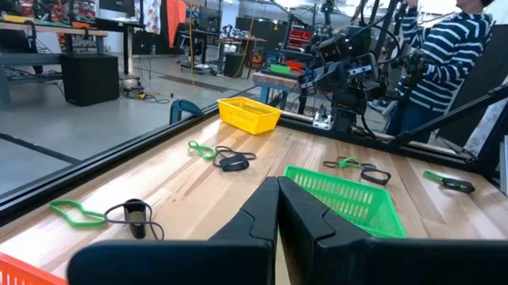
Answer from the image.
1. Poking the green basket located at x=359, y=201 so it moves away from the image's vertical centre line: right or left side?
Left.
2. Laying a cloth over one half of the frame, right or left, which half leaves the part of the orange basket located at x=18, y=272 uncovered?
Right.
3. After the wrist spins the camera 180 degrees about its viewing axis, where does the orange basket located at x=18, y=272 appear, left or right?
Right.
